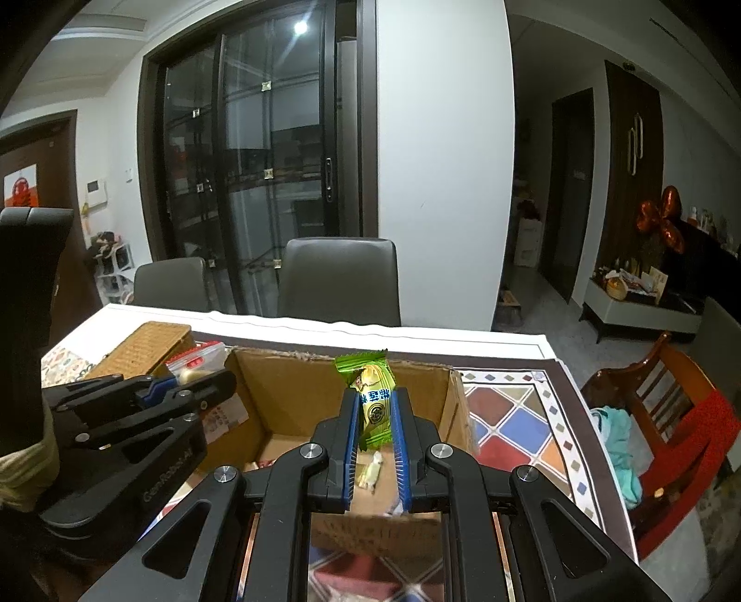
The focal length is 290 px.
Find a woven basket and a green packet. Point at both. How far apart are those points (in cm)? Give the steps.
Woven basket: pixel (153, 343), depth ≈ 38.5 cm
Green packet: pixel (366, 371), depth ≈ 12.5 cm
Difference in the image plane ≈ 38.1 cm
Depth difference = 38.5 − 12.5 = 26.0 cm
Total distance = √(difference in the image plane² + depth difference²) = √(38.1² + 26.0²) = 46.1 cm
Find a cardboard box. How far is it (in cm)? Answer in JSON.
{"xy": [286, 391], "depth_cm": 29.6}
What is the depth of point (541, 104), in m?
2.27
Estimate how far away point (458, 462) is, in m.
0.07
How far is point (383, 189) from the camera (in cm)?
115.0
